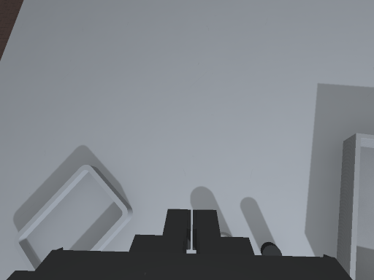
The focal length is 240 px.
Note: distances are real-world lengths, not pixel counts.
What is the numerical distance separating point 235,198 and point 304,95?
142 mm

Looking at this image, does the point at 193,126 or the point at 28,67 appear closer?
the point at 193,126

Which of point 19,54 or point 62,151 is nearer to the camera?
point 62,151

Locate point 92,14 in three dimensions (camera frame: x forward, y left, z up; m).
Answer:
(0.383, 0.151, 0.201)

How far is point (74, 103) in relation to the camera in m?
0.34

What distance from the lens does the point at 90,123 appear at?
1.079 ft

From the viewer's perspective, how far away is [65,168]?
1.044 feet

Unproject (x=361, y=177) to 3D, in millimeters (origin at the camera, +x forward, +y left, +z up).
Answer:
(240, -175, -38)

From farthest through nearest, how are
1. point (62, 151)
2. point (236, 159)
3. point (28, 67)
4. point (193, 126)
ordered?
point (28, 67)
point (62, 151)
point (193, 126)
point (236, 159)

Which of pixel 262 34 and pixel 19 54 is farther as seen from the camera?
pixel 19 54

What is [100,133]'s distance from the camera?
0.32 metres

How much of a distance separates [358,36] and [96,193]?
1.197 feet

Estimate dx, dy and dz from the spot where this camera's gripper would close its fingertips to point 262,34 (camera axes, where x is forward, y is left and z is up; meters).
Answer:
(0.185, -0.095, 0.179)

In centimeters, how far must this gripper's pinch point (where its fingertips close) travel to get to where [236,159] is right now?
16.0

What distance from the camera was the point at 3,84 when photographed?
15.09 inches

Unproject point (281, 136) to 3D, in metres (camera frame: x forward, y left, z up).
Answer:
(0.270, -0.107, 0.005)

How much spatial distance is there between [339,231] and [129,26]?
1.219 ft

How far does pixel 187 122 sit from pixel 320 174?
159 millimetres

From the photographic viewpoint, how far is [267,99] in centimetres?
28.5

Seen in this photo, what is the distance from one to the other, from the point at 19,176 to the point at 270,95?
0.35 meters

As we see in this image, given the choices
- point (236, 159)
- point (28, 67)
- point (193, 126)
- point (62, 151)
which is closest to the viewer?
point (236, 159)

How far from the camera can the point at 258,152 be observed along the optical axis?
27.1 cm

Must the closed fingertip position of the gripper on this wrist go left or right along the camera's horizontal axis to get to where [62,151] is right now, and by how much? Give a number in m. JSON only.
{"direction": "left", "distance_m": 0.172}

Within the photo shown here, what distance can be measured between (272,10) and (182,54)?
130mm

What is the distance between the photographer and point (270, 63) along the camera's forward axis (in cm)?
29.6

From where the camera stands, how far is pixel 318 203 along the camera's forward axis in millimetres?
245
